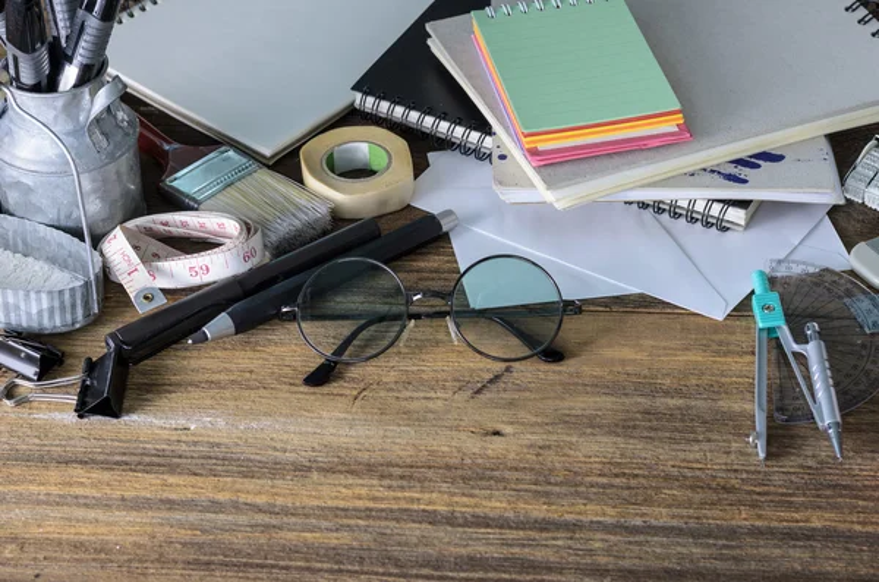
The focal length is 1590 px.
**Question:** Calculate the distance from the surface at 409,436 to the paintbrush at pixel 238,191. (in cm) Format: JSON
**Answer:** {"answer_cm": 16.8}

**Question:** Any idea how far the round eyeglasses at pixel 472,311 is from the spiral notebook at pixel 709,185 (cm)? Format: JSON
**Answer:** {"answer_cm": 13.4}

**Question:** Calculate the distance from the surface at 386,496 to the surface at 469,230. (in cm) Format: JSON
**Answer:** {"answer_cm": 17.1}

**Question:** Is the paintbrush in excess of 180 centimeters from the lens? Format: JSON
**Answer:** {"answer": false}

**Question:** What depth would a depth sensor at the camera report for the round eyeglasses (cm)? Format: JSON
**Answer:** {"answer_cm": 75.0}

